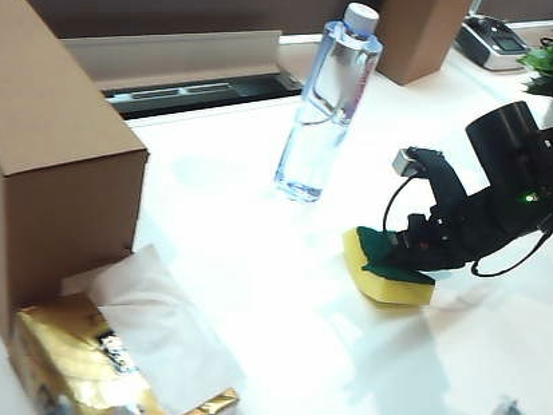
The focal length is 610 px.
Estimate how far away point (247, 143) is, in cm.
77.0
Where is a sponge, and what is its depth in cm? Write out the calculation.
Location: (388, 284)
Endpoints: (343, 236), (417, 304)
Size in pixels = √((417 − 343)² + (304 − 236)²) = 100 px
Real size ≈ 10.5 cm
Depth = focal length × real size ÷ size in pixels = 610 × 10.5 ÷ 100 = 64.0 cm
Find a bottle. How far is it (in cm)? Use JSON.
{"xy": [350, 50], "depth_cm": 59.9}
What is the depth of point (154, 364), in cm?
41.6
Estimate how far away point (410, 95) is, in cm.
104.7
